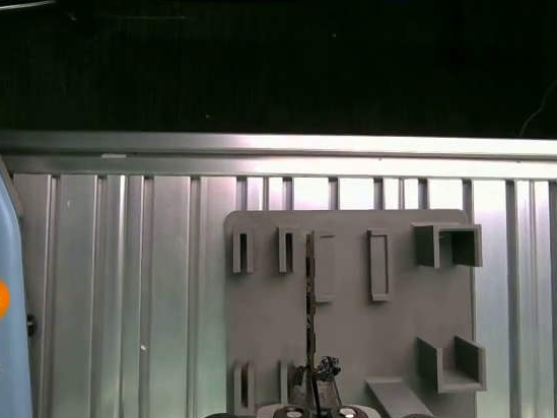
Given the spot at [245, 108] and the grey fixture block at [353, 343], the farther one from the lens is the spot at [245, 108].
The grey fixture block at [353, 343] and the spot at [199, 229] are sixteen centimetres apart.
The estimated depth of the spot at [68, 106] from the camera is one hundred fourteen centimetres.
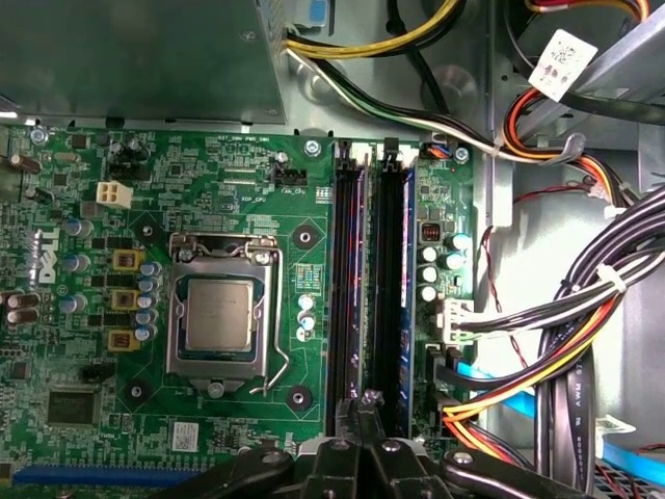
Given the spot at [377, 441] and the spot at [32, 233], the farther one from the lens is the spot at [32, 233].
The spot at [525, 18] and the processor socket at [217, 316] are twenty centimetres apart.
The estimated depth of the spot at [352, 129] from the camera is twenty-one centimetres.
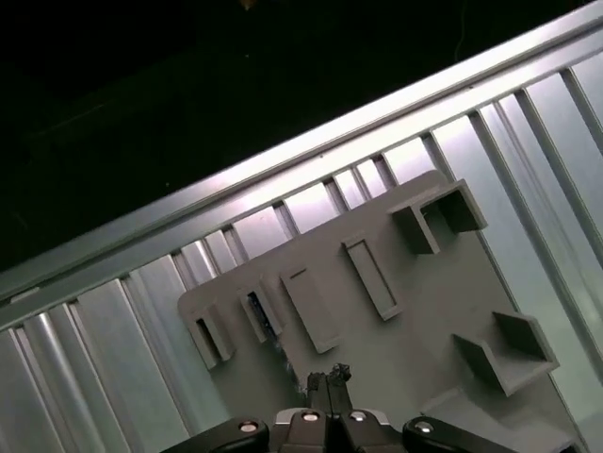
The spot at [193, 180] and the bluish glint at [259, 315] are eighty-nine centimetres apart.
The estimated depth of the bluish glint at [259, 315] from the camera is twenty-three centimetres.
